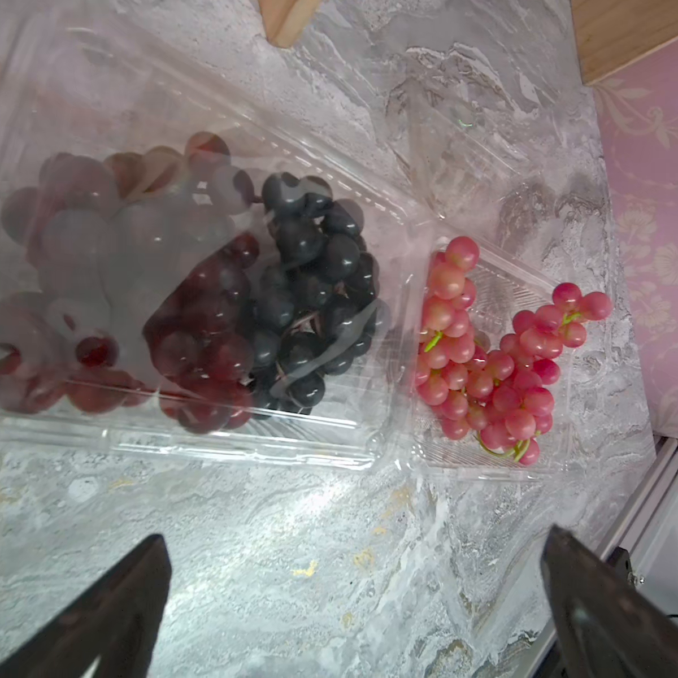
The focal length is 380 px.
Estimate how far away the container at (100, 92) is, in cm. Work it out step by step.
Actual span ~ 18.5 cm
Opposite edges: (154, 453), (203, 69)
Span in the image = sqrt((203 - 154)**2 + (453 - 69)**2) = 387 px
Depth = focal length * actual span / span in the image = 380 * 18.5 / 387 = 18.2 cm
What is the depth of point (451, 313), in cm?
21.5
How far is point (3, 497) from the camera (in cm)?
15.2
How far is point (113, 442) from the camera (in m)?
0.174
